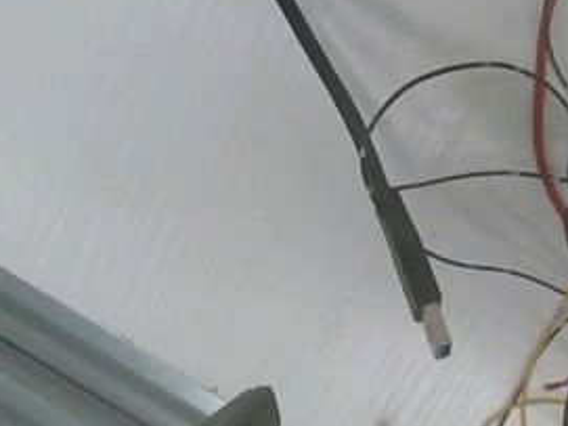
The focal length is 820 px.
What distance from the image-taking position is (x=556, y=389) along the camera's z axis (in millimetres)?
283

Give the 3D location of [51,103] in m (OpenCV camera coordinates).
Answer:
(-0.082, -0.038, 0.319)

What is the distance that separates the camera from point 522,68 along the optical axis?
0.275 meters

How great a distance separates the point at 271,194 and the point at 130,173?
53 mm

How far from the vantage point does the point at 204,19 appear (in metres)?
0.301

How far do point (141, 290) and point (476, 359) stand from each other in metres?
0.129

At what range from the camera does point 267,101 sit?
11.76 inches

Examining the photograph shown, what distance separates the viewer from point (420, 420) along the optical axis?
0.298m

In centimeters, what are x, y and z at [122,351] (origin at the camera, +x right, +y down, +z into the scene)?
(-6.1, 5.4, 32.6)

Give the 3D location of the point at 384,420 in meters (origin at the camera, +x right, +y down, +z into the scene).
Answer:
(0.038, 0.078, 0.302)

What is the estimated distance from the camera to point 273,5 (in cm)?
29.4

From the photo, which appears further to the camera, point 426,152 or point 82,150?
point 82,150

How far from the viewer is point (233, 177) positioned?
1.000 ft

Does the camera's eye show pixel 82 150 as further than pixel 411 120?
Yes

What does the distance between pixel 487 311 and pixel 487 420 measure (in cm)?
4.2

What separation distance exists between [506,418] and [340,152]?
0.115 meters

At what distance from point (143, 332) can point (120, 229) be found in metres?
0.040

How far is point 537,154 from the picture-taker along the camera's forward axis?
0.276 m

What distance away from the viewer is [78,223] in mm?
322

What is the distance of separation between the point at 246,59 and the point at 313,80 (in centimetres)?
2.5
